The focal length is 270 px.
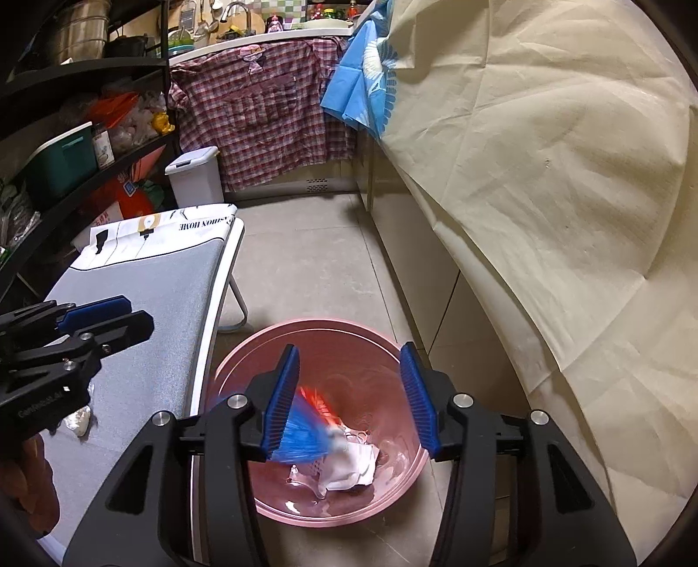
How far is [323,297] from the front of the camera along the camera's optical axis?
779 mm

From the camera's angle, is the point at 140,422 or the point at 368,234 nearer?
the point at 140,422

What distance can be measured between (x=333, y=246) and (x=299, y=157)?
486mm

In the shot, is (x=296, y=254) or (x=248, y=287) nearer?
(x=248, y=287)

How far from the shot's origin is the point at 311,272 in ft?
2.823

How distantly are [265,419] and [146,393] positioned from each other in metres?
0.242

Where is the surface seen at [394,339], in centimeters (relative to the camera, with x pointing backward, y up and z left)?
(-66.8, -13.6, -11.7)

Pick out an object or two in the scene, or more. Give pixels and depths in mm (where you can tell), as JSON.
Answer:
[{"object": "round pink plastic basin", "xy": [393, 349]}, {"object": "beige tiled floor", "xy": [314, 262], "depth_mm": 894}, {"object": "crumpled white scrap", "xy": [79, 421]}]

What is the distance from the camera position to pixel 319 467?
34.2 cm

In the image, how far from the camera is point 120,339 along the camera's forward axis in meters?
0.101

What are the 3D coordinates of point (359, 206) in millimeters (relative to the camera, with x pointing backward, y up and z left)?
(-1189, 362, -50)

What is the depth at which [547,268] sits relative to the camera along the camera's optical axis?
0.126 metres

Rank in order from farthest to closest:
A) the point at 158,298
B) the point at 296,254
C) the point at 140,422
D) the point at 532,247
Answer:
the point at 296,254
the point at 158,298
the point at 140,422
the point at 532,247

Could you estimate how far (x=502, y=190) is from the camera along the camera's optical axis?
0.539 feet

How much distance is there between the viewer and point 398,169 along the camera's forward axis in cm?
37.2

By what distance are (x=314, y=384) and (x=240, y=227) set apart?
309 mm

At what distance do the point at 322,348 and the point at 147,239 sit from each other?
1.406ft

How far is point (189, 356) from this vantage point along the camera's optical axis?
0.802 feet
